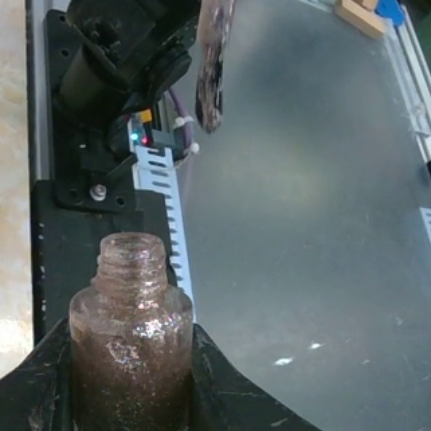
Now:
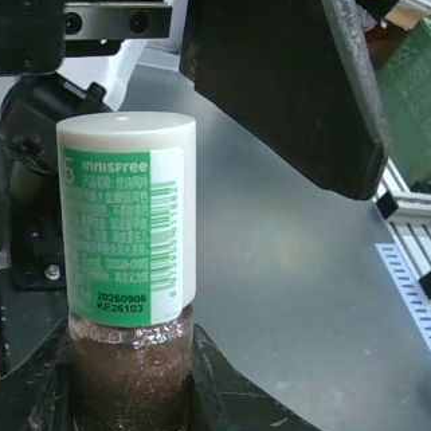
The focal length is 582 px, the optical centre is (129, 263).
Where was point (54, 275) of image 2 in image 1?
[100, 196]
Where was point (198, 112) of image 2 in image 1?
[262, 30]
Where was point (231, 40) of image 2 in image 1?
moved
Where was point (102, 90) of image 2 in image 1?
out of view
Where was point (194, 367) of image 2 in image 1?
on the gripper
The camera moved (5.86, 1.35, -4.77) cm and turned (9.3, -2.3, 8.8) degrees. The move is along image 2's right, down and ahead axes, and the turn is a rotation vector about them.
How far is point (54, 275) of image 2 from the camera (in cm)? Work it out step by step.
Match in image 1: (100, 196)
Lens distortion: small
Corrected for the turn = (100, 196) rotated by (-9.3, 2.3, -8.8) degrees = (121, 294)
Disparity in x = 121 − 54 = 67 px
Pixels from centre = 121 − 129 = -8 px
Depth = (focal length × move right − pixels from centre × move ahead) ÷ disparity = (582 × 5.86 − (-8) × (-4.77)) ÷ 67 = (3410.52 − 38.16) ÷ 67 = 3372.36 ÷ 67 = 50.3 cm
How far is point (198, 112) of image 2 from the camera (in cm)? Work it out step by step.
Match in image 1: (262, 30)
Lens distortion: small
Corrected for the turn = (262, 30) rotated by (-9.3, 2.3, -8.8) degrees = (250, 114)
Disparity in x = 250 − 198 = 52 px
Pixels from centre = 250 − 129 = 121 px
Depth = (focal length × move right − pixels from centre × move ahead) ÷ disparity = (582 × 5.86 − 121 × (-4.77)) ÷ 52 = (3410.52 − (-577.17)) ÷ 52 = 3987.69 ÷ 52 = 76.7 cm
